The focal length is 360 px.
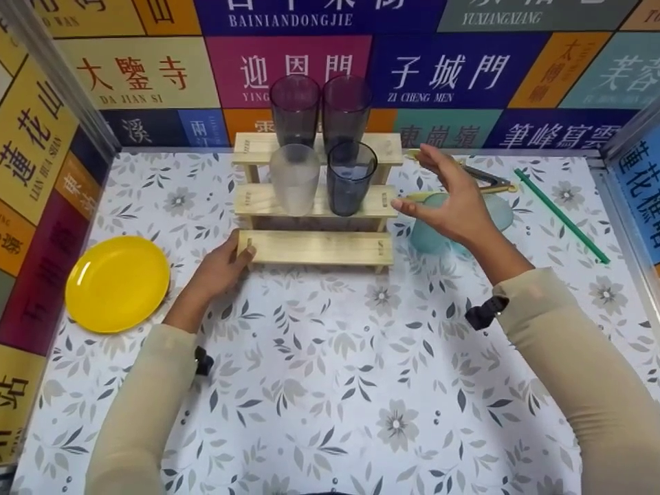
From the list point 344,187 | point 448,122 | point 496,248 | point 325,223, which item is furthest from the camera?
point 448,122

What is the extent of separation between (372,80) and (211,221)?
446mm

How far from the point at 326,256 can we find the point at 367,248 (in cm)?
8.0

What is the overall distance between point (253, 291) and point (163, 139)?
477 millimetres

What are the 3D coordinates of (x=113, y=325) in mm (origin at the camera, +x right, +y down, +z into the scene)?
(-403, 144, 634)

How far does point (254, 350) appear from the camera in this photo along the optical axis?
653 mm

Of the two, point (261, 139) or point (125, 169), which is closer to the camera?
point (261, 139)

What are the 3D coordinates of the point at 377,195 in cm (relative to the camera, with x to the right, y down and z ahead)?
(8.7, -9.6, 68.7)

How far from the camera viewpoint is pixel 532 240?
31.66 inches

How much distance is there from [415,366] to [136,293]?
53.2 centimetres

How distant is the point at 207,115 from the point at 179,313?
50.1 cm

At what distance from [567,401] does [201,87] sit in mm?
803

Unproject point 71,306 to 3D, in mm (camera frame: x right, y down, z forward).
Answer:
(-496, 113, 646)

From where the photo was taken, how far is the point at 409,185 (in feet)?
2.773

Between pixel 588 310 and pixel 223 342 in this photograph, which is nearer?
pixel 223 342

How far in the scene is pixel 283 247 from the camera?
69.0 centimetres

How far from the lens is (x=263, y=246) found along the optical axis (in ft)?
2.258

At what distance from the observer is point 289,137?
1.934 feet

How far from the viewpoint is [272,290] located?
0.707m

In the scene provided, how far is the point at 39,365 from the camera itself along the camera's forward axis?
2.115 feet

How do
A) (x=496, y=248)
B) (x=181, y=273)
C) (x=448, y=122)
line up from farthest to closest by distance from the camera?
(x=448, y=122) → (x=181, y=273) → (x=496, y=248)

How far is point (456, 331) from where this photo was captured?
701 millimetres

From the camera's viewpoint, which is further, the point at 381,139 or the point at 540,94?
the point at 540,94
